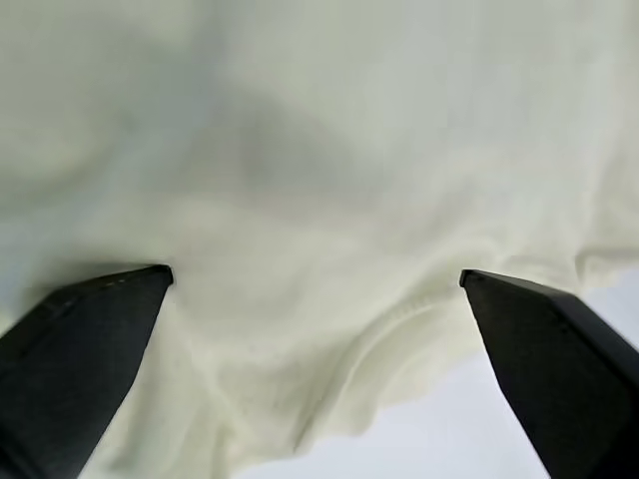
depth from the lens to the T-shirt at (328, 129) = 10.0 centimeters
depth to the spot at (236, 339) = 11.2 centimeters
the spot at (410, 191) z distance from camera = 10.9 centimeters
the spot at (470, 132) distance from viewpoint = 11.2 centimeters
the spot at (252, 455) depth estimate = 14.2 centimeters
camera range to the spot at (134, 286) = 7.7 centimeters
